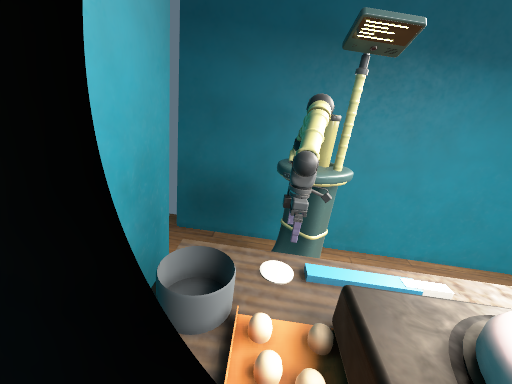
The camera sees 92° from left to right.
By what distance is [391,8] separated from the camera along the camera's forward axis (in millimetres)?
1807

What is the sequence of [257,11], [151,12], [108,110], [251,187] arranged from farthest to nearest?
1. [251,187]
2. [257,11]
3. [151,12]
4. [108,110]

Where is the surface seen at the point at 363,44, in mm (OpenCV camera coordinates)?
(458, -629, 1048)

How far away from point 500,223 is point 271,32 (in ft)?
8.902

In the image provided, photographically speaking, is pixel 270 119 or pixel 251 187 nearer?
pixel 270 119

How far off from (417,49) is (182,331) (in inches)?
94.27

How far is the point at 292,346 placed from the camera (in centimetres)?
55.4

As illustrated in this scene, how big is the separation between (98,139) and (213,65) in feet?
4.589

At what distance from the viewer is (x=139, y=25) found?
3.537 ft

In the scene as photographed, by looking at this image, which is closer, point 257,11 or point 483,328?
point 483,328

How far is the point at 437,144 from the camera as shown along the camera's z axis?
6.943 ft

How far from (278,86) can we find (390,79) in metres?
0.894

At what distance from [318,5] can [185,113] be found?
1.331 m

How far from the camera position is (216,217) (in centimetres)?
249.2

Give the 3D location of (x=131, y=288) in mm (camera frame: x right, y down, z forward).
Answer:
(-10, 7, 19)

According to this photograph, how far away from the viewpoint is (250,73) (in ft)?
6.612

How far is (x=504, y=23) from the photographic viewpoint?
179.6 centimetres

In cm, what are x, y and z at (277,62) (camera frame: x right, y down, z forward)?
(17.3, -104.2, 197.5)

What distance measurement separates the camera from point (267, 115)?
6.958 feet

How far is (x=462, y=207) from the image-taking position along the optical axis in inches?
90.40

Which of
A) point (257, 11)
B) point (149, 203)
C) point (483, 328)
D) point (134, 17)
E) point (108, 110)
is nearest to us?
point (483, 328)

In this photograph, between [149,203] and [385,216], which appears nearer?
[149,203]

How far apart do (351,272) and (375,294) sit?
0.244 meters
